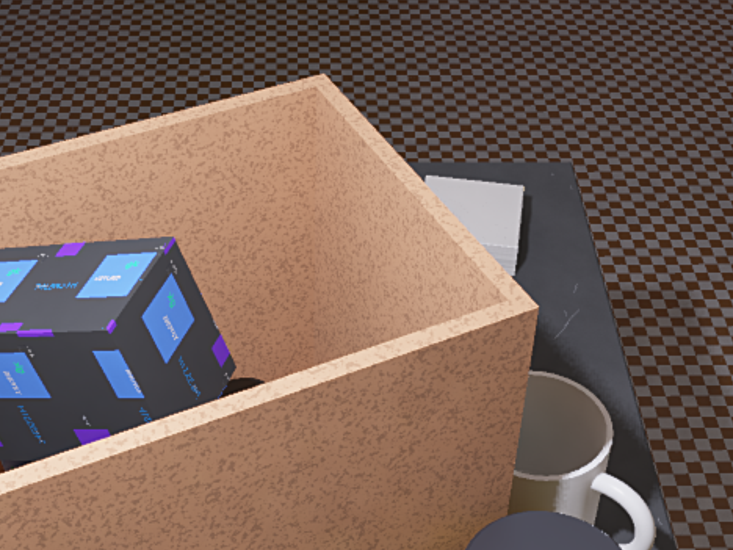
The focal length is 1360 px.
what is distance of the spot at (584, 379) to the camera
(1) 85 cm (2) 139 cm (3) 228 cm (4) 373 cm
1
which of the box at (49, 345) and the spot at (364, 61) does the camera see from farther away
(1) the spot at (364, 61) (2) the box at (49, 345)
1
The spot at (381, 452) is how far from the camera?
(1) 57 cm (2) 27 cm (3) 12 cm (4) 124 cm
1
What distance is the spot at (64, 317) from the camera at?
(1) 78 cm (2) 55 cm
2
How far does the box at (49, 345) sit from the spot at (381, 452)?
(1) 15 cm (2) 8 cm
1
